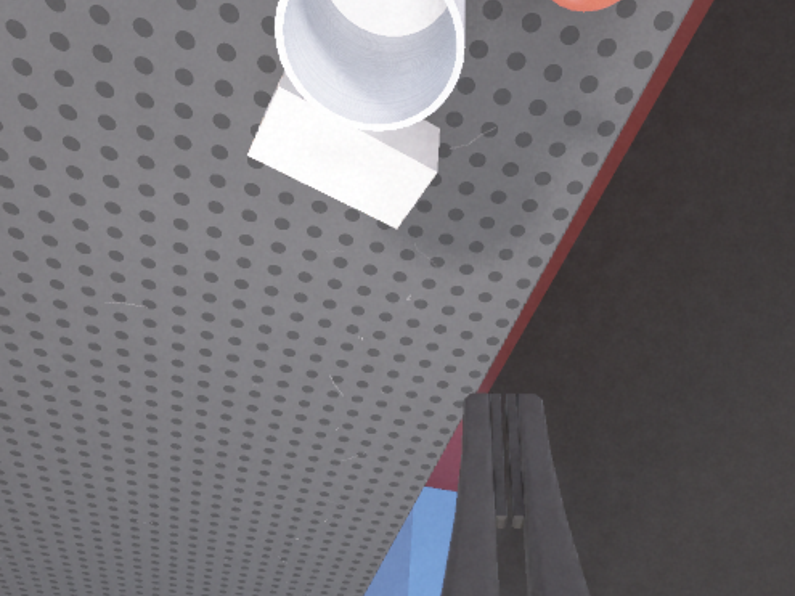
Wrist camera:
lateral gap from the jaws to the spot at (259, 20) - 4 inches left
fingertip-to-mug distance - 11 inches
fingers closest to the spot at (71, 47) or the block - the block
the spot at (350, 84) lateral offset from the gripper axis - 2 inches left
